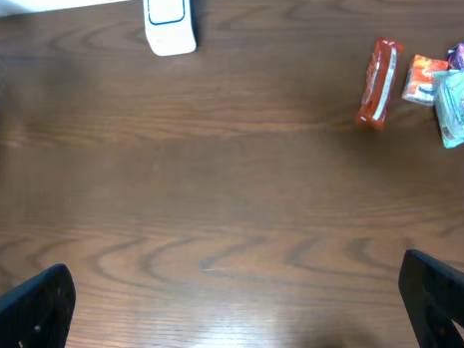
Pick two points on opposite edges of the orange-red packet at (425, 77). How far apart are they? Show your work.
True size ≈ 7.6 cm
Endpoints: (419, 103), (430, 59)
Size in the image = √((430 − 419)² + (103 − 59)²) = 45 px
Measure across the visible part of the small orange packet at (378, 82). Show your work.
True size ≈ 4.0 cm
Endpoints: (367, 79), (391, 86)
Size in the image = √((391 − 367)² + (86 − 79)²) = 25 px
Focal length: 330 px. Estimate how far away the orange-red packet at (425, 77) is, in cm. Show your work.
Depth = focal length × true size / size in the image = 330 × 7.6 / 45 = 55.7 cm
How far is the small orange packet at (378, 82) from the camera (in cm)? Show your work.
Depth = focal length × true size / size in the image = 330 × 4.0 / 25 = 52.8 cm
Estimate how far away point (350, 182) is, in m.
0.518
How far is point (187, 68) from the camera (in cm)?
64.1
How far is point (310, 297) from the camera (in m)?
0.474
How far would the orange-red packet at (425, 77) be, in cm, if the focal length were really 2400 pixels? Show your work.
Depth = focal length × true size / size in the image = 2400 × 7.6 / 45 = 405.3 cm
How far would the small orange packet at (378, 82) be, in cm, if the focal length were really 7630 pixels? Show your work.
Depth = focal length × true size / size in the image = 7630 × 4.0 / 25 = 1220.8 cm
